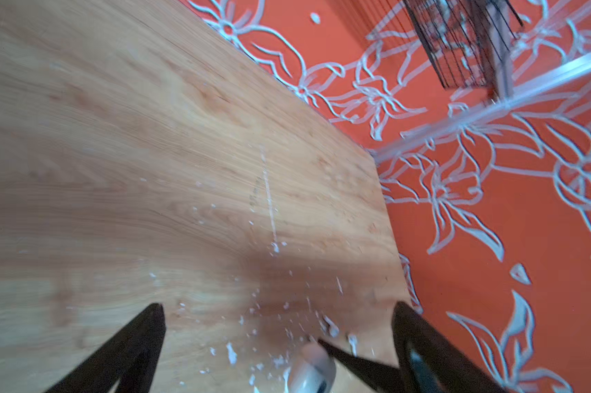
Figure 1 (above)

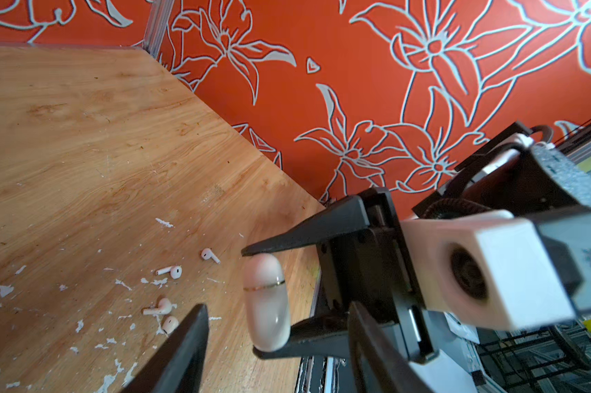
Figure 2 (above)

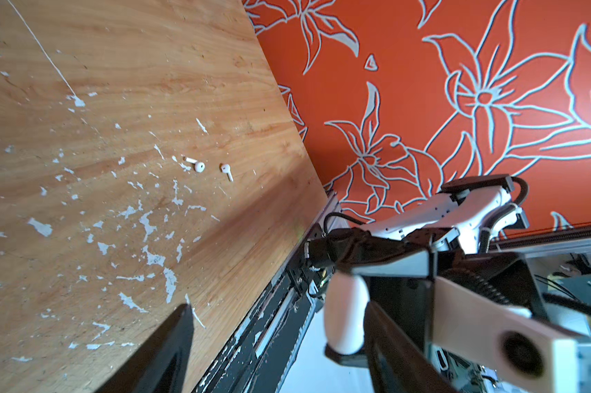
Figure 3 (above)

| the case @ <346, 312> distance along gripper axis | 1.4 inches |
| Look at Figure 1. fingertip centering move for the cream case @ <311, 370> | right: 1.2 inches, down: 5.4 inches |
